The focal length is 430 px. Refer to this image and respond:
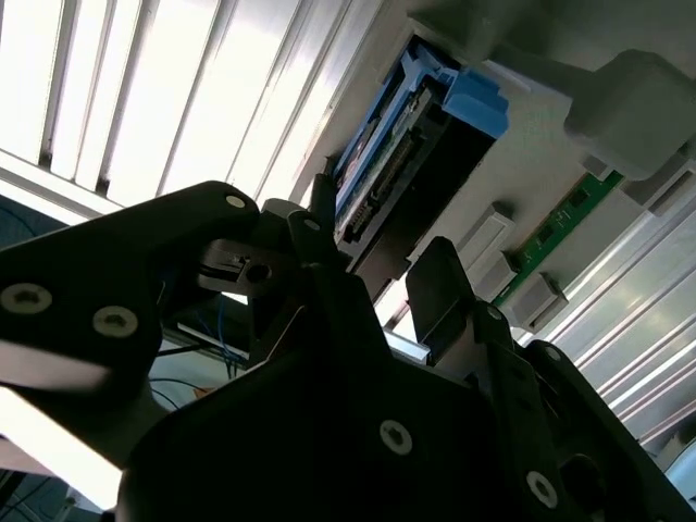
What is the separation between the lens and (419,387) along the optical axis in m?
0.084

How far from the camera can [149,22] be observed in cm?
24.5

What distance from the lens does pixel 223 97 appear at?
265mm

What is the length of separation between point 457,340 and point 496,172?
0.606 ft

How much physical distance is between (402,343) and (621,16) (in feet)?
0.852

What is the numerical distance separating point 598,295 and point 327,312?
307 mm

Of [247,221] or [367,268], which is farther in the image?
[367,268]

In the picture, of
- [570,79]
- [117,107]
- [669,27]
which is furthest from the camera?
[117,107]

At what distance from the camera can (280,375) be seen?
7.6cm

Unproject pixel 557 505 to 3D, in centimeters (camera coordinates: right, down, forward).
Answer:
(3.2, 3.8, 6.5)

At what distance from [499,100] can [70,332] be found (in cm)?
10.5

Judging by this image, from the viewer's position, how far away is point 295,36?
24.5cm

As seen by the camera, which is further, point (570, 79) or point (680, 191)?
point (680, 191)

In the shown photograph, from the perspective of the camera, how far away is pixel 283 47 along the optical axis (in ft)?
0.814

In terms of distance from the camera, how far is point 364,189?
137mm

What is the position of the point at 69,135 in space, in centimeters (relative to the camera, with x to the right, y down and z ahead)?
(-18.5, -8.2, 28.4)

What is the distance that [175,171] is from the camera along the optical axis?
0.961ft

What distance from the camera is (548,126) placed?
0.835ft

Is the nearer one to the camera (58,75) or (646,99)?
(646,99)

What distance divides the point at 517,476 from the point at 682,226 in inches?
11.99

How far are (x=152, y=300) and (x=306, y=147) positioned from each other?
0.723 feet

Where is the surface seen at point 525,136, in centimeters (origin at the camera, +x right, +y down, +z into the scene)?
(10.8, -7.4, 25.8)

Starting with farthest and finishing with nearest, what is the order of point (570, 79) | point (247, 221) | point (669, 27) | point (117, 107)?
point (117, 107) > point (669, 27) > point (570, 79) > point (247, 221)
